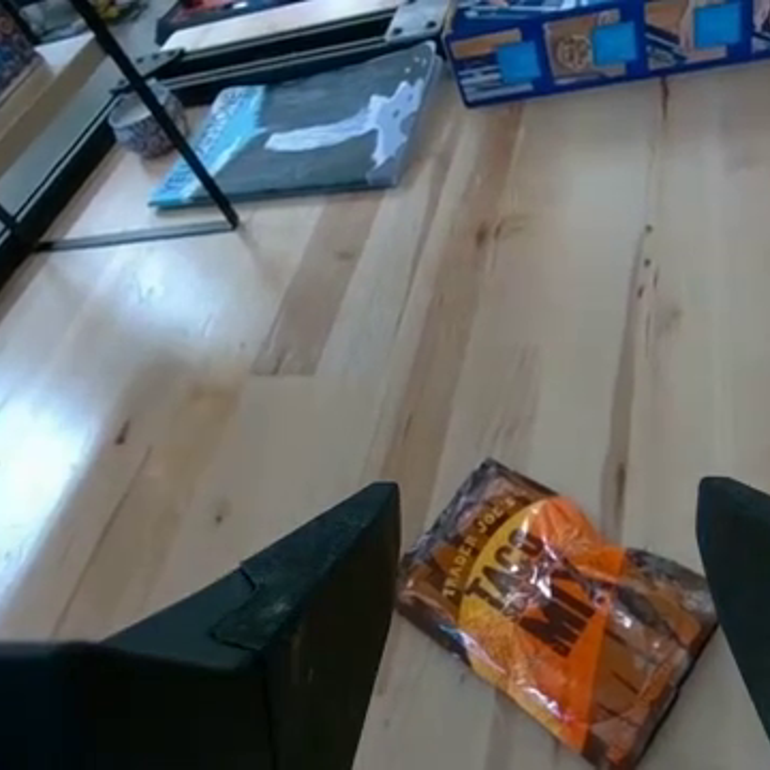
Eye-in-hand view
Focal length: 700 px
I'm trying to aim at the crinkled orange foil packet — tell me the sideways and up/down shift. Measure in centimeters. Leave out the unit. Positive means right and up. (+2.3, -10.7)
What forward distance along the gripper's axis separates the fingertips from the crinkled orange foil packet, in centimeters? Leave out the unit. 11.4
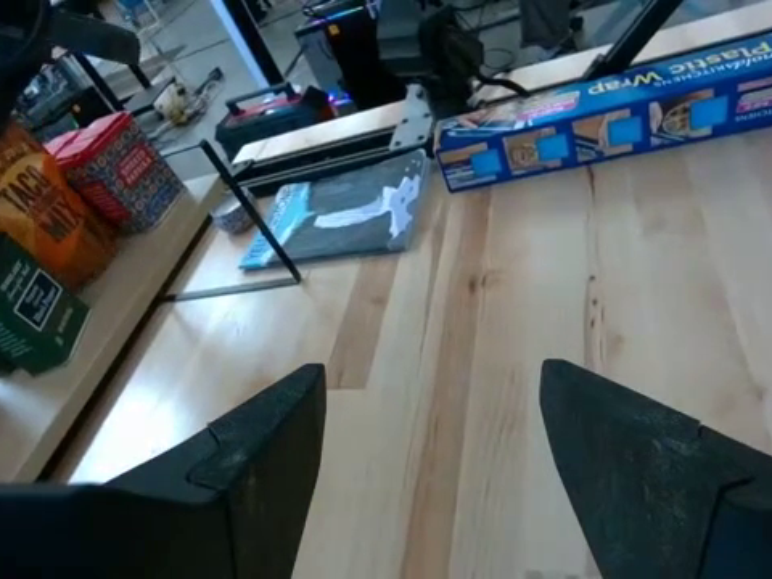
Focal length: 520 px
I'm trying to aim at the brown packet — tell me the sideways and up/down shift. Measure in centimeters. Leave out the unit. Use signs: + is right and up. (-26.2, +0.2)
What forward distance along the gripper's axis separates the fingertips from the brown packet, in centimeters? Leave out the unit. 24.8
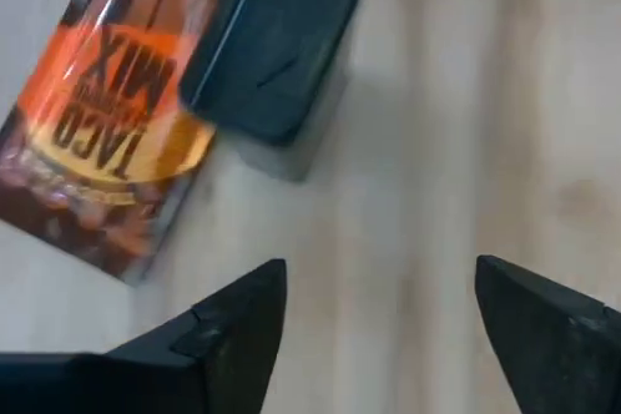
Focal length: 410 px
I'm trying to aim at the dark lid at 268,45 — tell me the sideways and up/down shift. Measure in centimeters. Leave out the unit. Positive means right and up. (-2.7, +5.8)
